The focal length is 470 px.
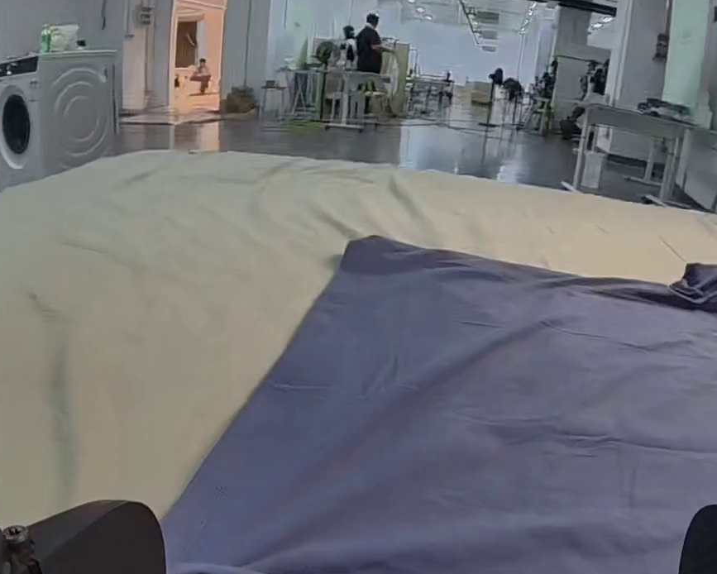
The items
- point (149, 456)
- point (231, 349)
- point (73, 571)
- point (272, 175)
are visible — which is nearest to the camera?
point (73, 571)

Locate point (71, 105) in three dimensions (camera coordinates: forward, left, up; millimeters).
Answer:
(2210, 1624, 975)

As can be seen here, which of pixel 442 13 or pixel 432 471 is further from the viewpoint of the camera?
pixel 442 13

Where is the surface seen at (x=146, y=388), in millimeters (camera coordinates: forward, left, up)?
(324, 157, -74)

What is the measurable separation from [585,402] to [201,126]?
6.109 metres

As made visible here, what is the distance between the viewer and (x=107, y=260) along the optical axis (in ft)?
1.741

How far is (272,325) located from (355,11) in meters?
7.961

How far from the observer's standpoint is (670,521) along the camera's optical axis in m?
0.216

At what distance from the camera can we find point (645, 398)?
1.081 feet

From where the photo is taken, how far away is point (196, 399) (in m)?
0.319

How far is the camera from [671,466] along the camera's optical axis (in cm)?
25.8

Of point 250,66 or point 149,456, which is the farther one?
point 250,66

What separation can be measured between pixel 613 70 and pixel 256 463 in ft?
21.923

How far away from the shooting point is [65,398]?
11.90 inches

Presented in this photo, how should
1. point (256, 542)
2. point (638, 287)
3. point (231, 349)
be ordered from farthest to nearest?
point (638, 287), point (231, 349), point (256, 542)

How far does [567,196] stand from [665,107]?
3.032 metres

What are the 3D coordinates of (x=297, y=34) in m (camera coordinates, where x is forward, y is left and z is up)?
(6.794, 1.075, 3.985)

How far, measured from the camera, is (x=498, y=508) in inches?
9.38

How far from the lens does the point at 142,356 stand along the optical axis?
1.181 ft

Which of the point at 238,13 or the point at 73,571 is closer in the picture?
the point at 73,571

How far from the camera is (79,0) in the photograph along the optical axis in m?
5.902

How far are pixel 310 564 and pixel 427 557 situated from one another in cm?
5.7

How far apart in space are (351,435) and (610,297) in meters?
0.381
